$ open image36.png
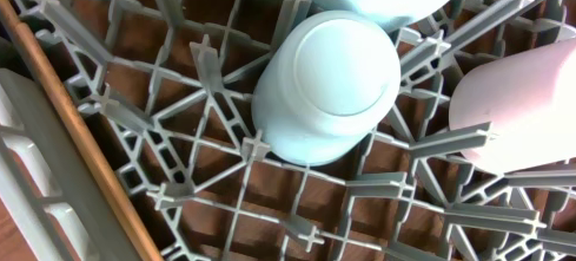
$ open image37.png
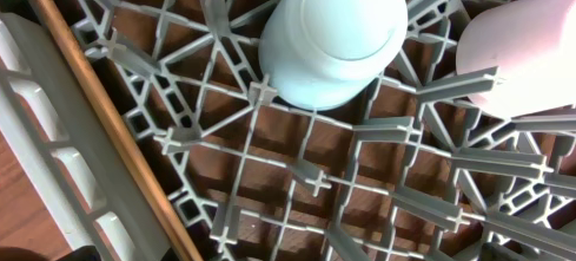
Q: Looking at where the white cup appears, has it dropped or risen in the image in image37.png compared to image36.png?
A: risen
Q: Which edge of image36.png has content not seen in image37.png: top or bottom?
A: top
